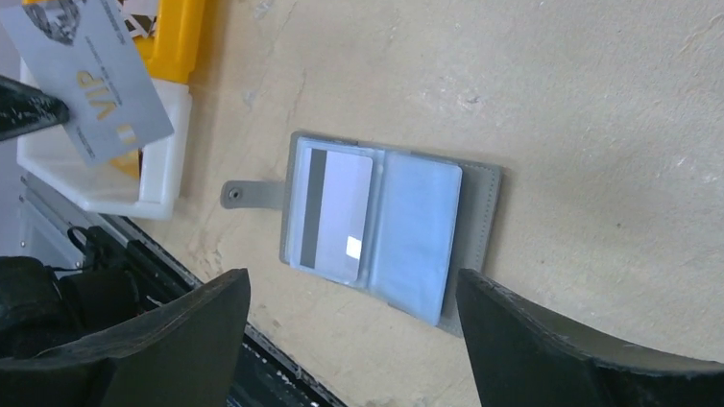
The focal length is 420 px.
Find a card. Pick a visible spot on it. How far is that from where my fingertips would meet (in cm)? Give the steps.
Where the fingertips would meet: at (350, 282), depth ≈ 14.8 cm
Card: at (69, 36), depth ≈ 21.6 cm
Forward = object depth − fingertip depth = 21.6 − 14.8 = 6.8 cm
Right of the fingertips ≈ -14.9 cm
Down from the fingertips ≈ -11.6 cm
Distance = √(forward² + right² + down²) = √(6.8² + (-14.9)² + (-11.6)²) = 20.1 cm
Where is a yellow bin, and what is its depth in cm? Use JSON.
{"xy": [169, 49], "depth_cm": 33.0}
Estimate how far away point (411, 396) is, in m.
0.285
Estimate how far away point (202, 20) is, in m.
0.366
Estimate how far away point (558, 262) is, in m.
0.227
